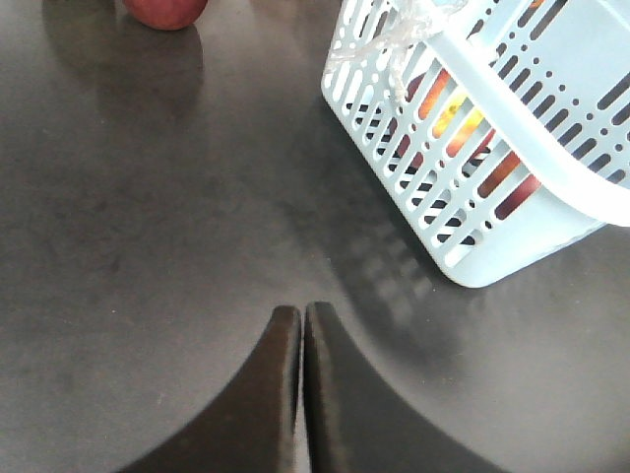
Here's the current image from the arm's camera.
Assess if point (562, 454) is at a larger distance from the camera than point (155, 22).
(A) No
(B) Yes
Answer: A
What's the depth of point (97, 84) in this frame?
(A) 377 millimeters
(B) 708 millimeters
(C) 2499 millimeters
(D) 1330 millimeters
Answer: A
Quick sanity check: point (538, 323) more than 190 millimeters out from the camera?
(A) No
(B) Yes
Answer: B
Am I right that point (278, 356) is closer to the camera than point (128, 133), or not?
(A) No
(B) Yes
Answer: B
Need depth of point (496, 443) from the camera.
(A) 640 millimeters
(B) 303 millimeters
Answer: B
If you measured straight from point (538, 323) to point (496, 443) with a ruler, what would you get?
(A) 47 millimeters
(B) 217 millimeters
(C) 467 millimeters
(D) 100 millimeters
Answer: D
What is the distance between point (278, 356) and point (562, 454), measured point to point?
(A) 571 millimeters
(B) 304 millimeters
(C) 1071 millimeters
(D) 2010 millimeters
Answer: B
